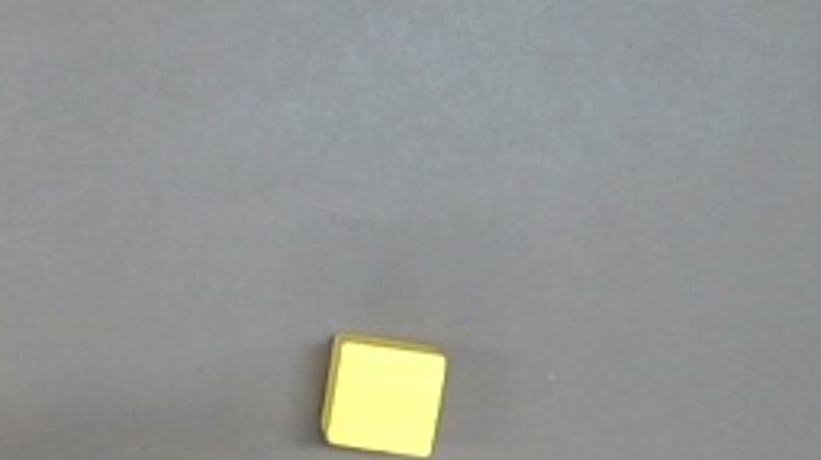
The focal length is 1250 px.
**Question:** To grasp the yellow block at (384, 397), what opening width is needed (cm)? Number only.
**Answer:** 6

